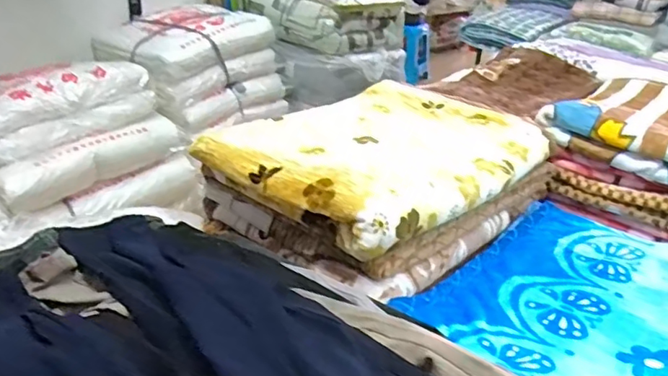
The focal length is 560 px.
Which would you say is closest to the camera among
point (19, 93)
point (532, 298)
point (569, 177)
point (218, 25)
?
point (532, 298)

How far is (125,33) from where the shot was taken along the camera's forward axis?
2.57 meters

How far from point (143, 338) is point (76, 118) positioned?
1392 mm

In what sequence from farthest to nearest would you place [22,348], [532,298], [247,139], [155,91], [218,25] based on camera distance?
[218,25], [155,91], [247,139], [532,298], [22,348]

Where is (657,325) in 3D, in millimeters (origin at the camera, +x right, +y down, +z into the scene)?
(586, 249, 947)

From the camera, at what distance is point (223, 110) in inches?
90.01

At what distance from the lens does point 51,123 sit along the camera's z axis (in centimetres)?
184.8

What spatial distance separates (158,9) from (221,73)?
0.59 meters

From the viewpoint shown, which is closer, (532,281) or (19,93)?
(532,281)

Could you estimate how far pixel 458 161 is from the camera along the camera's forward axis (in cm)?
115.0

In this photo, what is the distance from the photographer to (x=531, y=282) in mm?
1050

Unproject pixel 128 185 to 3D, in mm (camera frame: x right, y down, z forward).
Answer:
(-687, -7, 1995)

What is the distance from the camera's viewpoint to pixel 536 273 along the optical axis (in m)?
1.09

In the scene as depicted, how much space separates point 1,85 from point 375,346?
65.17 inches

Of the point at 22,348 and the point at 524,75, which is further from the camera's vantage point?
the point at 524,75

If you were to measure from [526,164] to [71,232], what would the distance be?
0.95m

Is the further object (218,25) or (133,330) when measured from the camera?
(218,25)

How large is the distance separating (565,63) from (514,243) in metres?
1.11

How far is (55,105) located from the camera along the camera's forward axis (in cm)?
185.9

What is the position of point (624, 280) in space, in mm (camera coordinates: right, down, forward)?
(592, 188, 1077)

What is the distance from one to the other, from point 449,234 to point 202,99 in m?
1.43

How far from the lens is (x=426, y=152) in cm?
117.2

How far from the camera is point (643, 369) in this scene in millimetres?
833
